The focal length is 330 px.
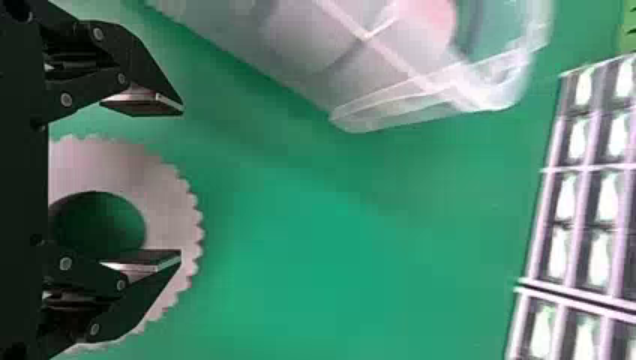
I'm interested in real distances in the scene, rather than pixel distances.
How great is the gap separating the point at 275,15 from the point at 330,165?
0.141 meters

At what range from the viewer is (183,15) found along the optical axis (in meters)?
0.216

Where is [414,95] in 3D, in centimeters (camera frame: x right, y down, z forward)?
(5.8, -5.3, 19.7)

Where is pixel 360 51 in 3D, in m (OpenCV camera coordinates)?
(0.023, -0.074, 0.182)

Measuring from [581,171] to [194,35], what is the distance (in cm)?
48.2

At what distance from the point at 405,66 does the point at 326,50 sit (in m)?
0.053

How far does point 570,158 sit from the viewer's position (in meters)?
0.439

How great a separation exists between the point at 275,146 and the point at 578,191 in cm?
40.2

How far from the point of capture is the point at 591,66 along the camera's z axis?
0.459m

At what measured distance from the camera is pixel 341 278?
0.963 feet

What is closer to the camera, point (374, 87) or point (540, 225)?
point (374, 87)

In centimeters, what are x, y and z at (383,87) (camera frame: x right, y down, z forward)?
(4.1, -6.2, 21.0)

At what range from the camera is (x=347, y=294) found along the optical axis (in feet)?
0.973

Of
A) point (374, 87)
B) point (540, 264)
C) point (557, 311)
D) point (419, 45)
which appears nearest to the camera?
point (419, 45)

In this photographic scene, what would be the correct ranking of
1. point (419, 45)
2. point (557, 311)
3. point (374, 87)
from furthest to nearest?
point (557, 311)
point (374, 87)
point (419, 45)

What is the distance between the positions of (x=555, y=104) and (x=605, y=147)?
0.360 feet

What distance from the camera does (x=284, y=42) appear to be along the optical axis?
0.202 m

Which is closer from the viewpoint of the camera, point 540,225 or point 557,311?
point 557,311

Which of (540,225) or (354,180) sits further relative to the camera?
(540,225)

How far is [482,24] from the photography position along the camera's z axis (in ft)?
0.763

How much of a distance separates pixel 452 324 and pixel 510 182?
0.203m

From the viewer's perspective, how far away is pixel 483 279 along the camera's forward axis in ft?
1.294

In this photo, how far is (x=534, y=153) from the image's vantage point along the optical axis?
0.458m
